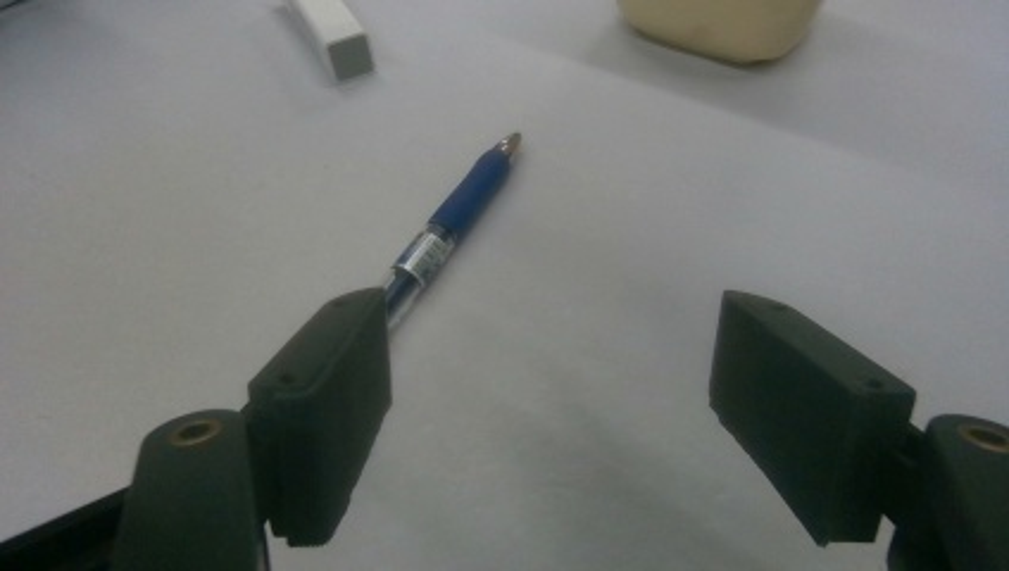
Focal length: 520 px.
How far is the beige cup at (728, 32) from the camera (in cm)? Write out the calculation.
Real span ≈ 6.7 cm
Edge pixels: (641, 32), (805, 32)
Span in pixels = 805 - 641 = 164 px
Distance from the camera = focal length × real span / span in pixels = 520 × 6.7 / 164 = 21.2 cm
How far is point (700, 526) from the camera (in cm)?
12.0
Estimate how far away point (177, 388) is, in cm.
14.4
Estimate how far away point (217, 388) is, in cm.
14.4
